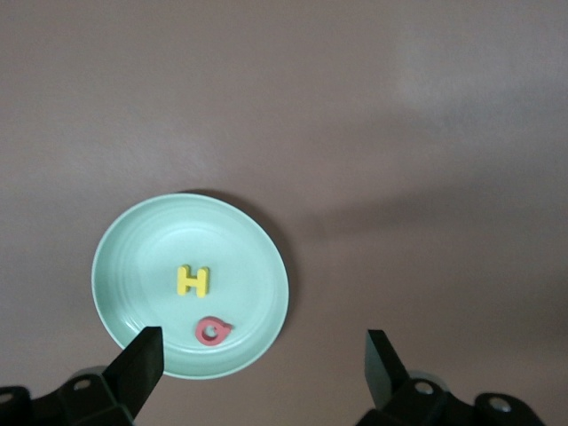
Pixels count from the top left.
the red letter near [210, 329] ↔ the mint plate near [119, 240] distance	14 centimetres.
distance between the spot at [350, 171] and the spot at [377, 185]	3 centimetres.
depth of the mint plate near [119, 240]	35 centimetres.
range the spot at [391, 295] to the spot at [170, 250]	24 centimetres.
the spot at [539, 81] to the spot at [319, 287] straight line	29 centimetres.
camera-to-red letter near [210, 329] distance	38 centimetres.
